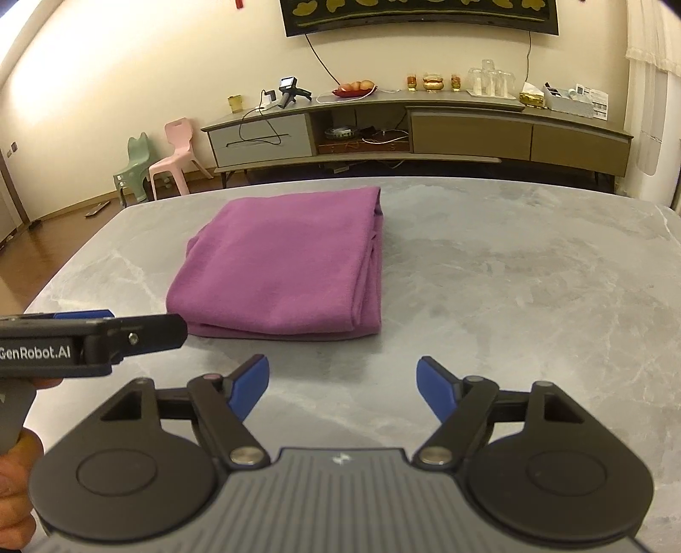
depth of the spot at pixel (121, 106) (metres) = 1.707
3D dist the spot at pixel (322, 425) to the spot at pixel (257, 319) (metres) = 0.095
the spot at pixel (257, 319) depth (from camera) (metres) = 0.242
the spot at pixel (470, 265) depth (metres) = 0.311
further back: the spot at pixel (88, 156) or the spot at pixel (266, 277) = spot at pixel (88, 156)
